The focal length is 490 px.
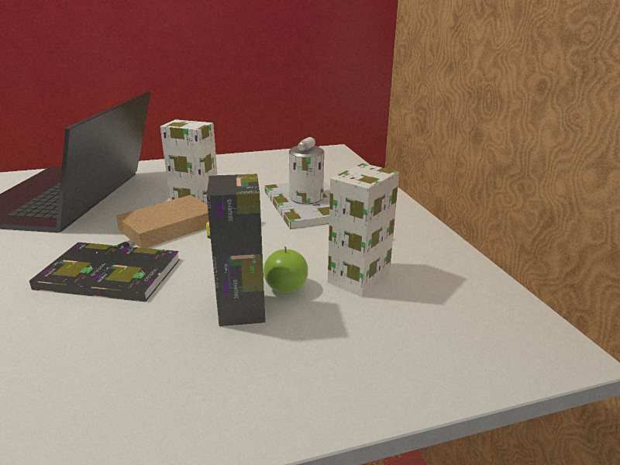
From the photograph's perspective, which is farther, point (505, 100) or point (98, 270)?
point (505, 100)

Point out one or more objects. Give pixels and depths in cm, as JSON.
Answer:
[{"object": "laptop", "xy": [84, 170], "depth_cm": 95.5}, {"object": "box", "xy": [236, 248], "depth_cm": 63.6}]

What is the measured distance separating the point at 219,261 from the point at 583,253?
0.632 meters

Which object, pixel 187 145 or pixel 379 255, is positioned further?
pixel 187 145

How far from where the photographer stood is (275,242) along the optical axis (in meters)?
0.917

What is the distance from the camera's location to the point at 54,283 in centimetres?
75.5

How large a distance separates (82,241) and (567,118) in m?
0.905

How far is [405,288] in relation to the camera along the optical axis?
0.778 meters

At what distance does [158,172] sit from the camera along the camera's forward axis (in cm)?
125.8

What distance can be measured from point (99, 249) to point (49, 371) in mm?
290

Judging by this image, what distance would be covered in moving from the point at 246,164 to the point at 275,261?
0.636 m

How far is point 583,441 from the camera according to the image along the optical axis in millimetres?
905

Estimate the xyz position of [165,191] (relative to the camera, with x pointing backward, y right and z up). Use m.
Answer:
(-1.143, -0.340, 0.098)

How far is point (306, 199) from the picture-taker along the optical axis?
1026 mm

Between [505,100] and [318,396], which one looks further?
[505,100]

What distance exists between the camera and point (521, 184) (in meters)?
0.976

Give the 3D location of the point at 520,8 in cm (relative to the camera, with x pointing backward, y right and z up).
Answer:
(-92.0, 39.8, 42.5)

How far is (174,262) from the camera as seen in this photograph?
0.839 metres
